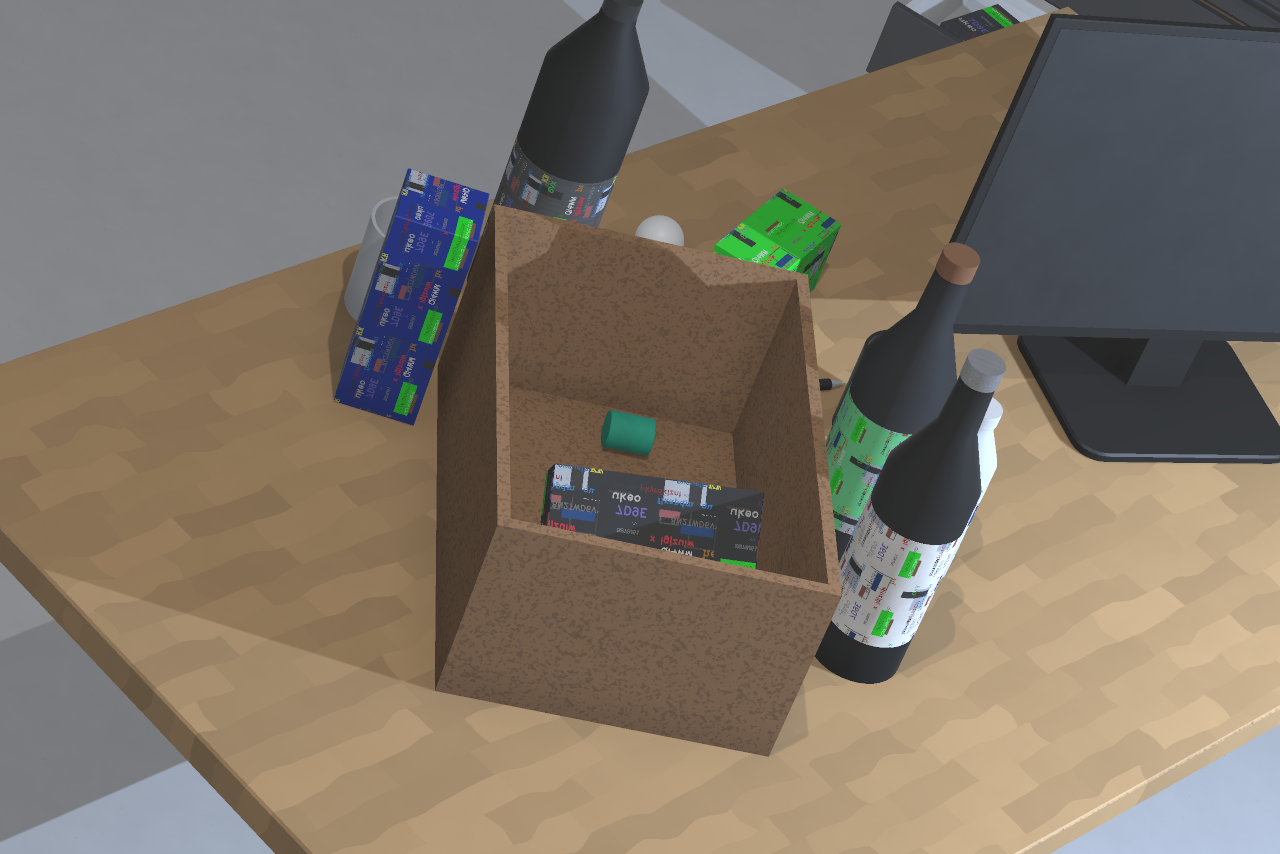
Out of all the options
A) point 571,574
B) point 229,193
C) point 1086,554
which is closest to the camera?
point 571,574

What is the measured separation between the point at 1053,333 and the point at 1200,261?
0.139 m

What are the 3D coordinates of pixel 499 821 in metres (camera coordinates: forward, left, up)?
(2.852, 0.101, -0.283)

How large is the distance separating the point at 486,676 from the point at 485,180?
5.911 feet

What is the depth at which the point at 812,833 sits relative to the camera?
294.1 cm

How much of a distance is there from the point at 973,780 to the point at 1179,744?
20.3 centimetres

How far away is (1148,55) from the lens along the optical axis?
10.471 ft

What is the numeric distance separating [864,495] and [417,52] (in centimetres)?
182.2

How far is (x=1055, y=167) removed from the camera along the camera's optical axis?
324.7 centimetres

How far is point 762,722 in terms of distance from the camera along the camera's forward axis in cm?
296.6

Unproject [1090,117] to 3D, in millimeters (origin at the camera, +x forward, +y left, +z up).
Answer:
(3220, -365, 251)

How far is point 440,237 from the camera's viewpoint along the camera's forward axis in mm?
3042

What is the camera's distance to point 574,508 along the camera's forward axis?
9.668 ft

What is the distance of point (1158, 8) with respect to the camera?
15.165 feet

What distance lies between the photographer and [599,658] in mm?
2919

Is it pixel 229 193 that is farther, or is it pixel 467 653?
pixel 229 193

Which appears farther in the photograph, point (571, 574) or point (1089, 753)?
point (1089, 753)
